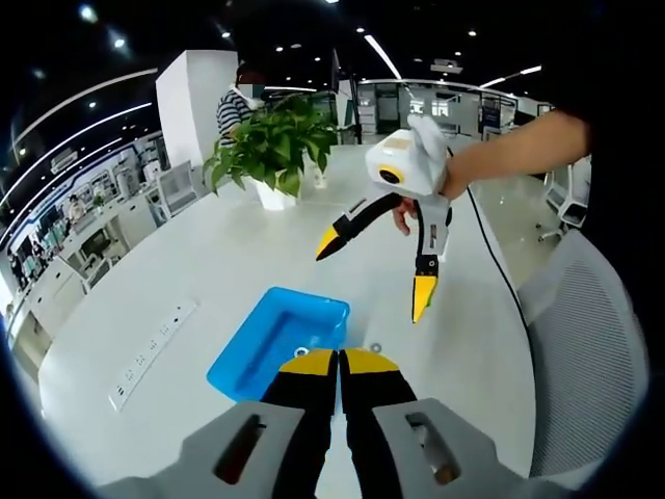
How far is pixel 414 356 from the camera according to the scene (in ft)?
0.81

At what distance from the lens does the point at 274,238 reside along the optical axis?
522 millimetres

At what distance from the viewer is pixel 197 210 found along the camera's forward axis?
79.8 cm

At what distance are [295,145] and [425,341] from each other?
1.730 ft

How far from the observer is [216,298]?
365 millimetres

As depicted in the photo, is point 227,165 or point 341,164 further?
point 341,164

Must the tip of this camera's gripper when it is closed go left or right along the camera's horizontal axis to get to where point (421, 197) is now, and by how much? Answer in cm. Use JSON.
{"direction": "right", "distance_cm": 8.5}

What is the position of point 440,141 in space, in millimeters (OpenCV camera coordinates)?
(92, -97, 165)

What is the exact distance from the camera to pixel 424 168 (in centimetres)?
18.5

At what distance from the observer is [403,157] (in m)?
0.18

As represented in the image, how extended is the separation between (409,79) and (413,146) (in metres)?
6.20

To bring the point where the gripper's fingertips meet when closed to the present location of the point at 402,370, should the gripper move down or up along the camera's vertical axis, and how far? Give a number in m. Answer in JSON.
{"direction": "down", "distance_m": 0.090}

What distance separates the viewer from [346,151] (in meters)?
1.40

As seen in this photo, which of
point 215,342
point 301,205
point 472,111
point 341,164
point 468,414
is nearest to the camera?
point 468,414

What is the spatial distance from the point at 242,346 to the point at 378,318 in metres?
0.19

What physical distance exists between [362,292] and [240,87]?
1.46 meters

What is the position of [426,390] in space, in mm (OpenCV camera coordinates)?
(106, 166, 206)

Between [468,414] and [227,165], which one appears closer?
[468,414]

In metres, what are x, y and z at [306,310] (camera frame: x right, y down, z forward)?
(-0.044, 0.086, 0.303)

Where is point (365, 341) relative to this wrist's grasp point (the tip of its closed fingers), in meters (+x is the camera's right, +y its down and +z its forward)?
(0.034, 0.064, 0.161)

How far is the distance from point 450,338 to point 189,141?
3.41 m

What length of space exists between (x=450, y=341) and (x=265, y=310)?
0.26m

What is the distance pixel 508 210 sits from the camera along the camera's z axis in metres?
2.11

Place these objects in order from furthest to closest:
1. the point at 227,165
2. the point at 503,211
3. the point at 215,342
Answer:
the point at 503,211 > the point at 227,165 > the point at 215,342

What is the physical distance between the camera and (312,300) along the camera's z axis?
0.941 ft

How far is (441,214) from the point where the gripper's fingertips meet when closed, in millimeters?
176
